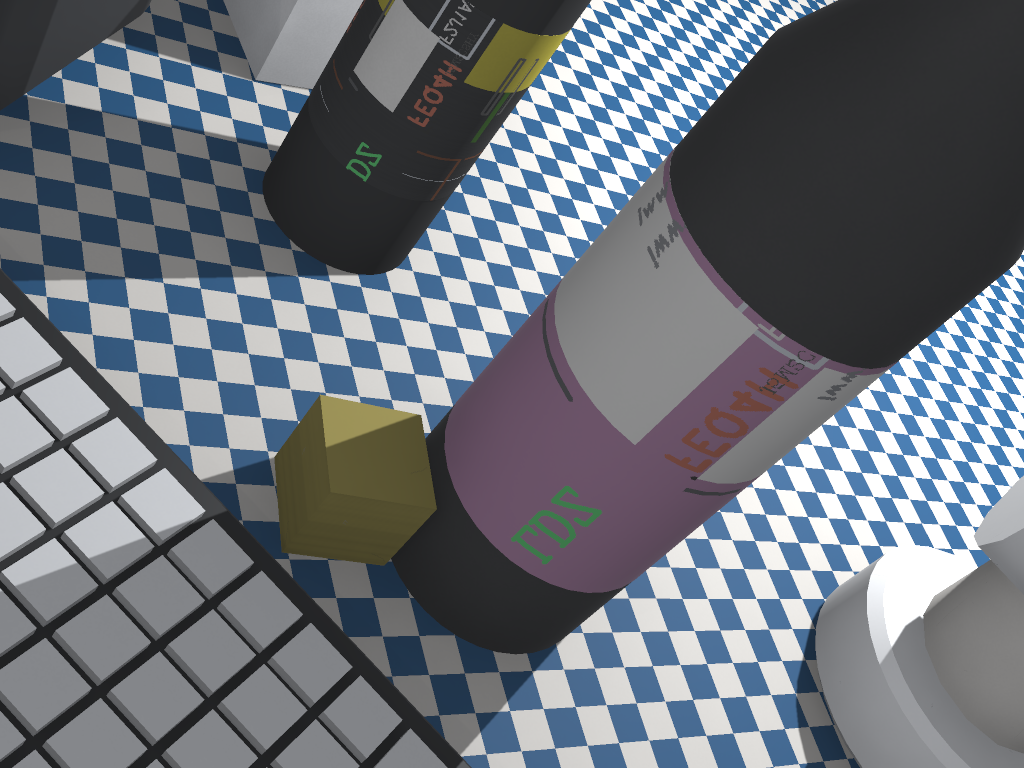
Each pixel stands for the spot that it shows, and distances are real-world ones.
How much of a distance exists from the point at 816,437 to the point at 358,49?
0.880 ft

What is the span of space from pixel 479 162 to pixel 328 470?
0.228m

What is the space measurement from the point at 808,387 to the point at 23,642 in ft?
0.628

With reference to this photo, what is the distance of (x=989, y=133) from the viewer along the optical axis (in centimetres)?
25.1

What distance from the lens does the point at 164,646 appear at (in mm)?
306

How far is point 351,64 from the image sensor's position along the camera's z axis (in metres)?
0.400

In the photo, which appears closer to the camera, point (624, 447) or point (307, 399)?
point (624, 447)

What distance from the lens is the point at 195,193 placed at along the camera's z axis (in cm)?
42.9

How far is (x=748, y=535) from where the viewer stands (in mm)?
479

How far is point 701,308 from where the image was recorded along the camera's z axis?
0.937ft

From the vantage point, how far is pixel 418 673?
359 mm

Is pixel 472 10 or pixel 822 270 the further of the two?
pixel 472 10

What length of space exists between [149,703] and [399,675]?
0.271 ft

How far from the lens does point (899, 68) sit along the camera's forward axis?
25.3 cm

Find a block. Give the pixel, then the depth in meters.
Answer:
[353,482], 0.344 meters

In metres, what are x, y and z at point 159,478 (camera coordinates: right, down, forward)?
(-0.094, 0.025, 0.331)

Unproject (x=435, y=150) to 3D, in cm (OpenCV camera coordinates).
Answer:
(-2.5, -7.6, 40.7)

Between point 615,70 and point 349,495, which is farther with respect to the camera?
point 615,70
